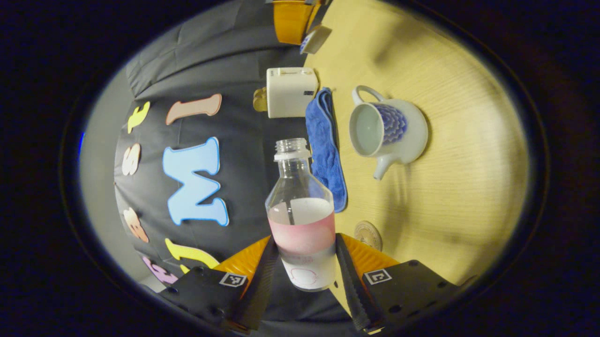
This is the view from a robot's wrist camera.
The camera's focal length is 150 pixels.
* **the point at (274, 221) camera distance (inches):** 4
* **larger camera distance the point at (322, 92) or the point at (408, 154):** point at (322, 92)
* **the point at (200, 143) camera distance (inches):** 21
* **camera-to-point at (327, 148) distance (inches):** 15
